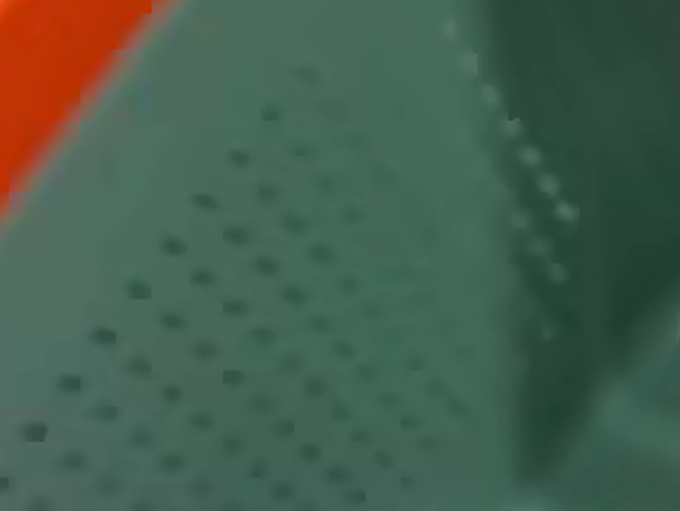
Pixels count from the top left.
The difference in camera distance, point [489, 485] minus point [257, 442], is 5.6 cm.
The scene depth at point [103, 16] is 21.7 cm.
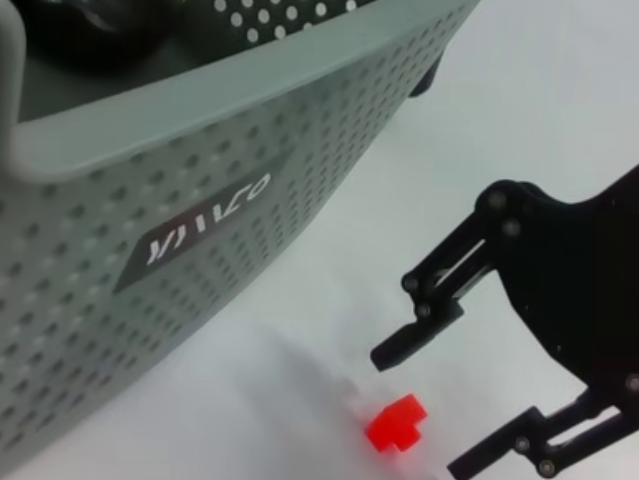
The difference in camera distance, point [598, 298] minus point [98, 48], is -11.7 cm.
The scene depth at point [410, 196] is 46.5 cm.
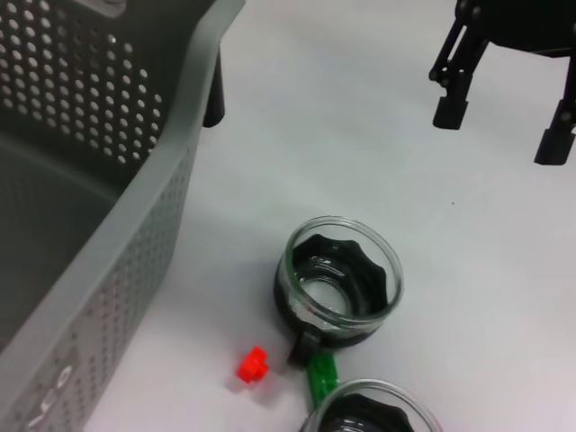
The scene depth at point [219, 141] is 43.3 cm.
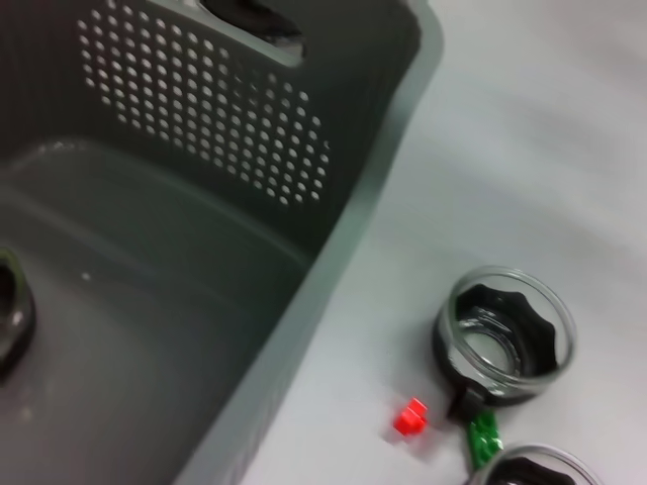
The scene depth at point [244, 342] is 36.8 cm.
